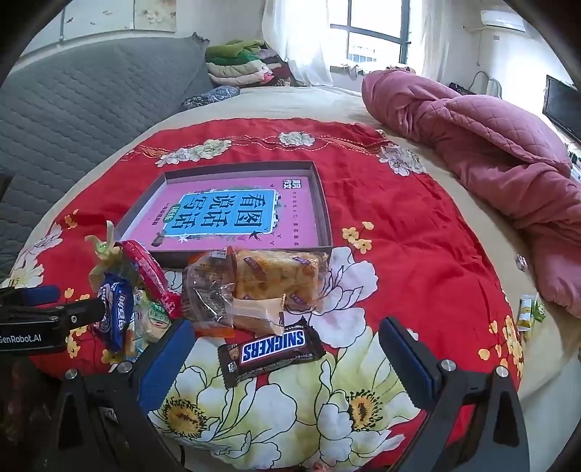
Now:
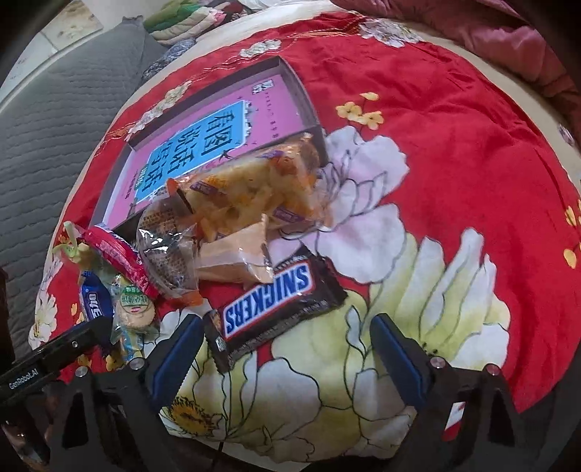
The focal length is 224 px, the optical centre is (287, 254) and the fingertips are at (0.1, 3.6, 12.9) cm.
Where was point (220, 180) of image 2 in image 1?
[266, 264]
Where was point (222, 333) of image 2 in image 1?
[238, 360]
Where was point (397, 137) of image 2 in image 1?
[376, 264]
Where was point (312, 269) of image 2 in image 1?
[305, 335]
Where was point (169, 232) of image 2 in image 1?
[215, 281]
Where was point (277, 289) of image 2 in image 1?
[284, 340]
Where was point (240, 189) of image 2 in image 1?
[276, 274]
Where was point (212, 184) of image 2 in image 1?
[260, 264]
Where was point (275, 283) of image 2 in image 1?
[283, 337]
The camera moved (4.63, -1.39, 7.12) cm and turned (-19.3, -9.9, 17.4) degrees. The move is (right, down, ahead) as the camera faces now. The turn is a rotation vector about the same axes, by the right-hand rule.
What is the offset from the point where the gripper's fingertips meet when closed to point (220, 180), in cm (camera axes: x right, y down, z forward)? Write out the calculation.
Same point in image 1: (266, 264)
Lens distortion: small
Without the rotation = (266, 264) rotated by (19.3, 9.9, -17.4) degrees = (297, 188)
Shift in x = 297 - 220 = 77 px
Pixels from centre = 297 - 287 = 10 px
Depth = (focal length * move right - pixels from centre * move ahead) / shift = (224 * 4.63 - 10 * 7.12) / 77 = (1037.12 - 71.2) / 77 = 965.92 / 77 = 12.5 cm
Right of the camera ≈ -4.1 cm
Down from the camera ≈ -4.5 cm
Offset = (right, down, depth) - fingertips = (-4.1, -4.5, 12.5) - (0.1, 3.6, 12.9) = (-4.2, -8.1, -0.4) cm
Would the fingertips close on that exact spot? no
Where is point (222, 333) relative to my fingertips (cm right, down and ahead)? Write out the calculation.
Same point in image 1: (238, 360)
Lens distortion: large, but it has little effect on this depth
Without the rotation = (238, 360) rotated by (19.3, 9.9, -17.4) degrees = (299, 281)
Shift in x = 299 - 222 = 77 px
Pixels from centre = 299 - 287 = 12 px
Depth = (focal length * move right - pixels from centre * move ahead) / shift = (224 * 4.63 - 12 * 7.12) / 77 = (1037.12 - 85.44) / 77 = 951.68 / 77 = 12.4 cm
Right of the camera ≈ -3.9 cm
Down from the camera ≈ 4.7 cm
Offset = (right, down, depth) - fingertips = (-3.9, 4.7, 12.4) - (0.1, 3.6, 12.9) = (-4.0, 1.1, -0.5) cm
Would the fingertips close on that exact spot? maybe
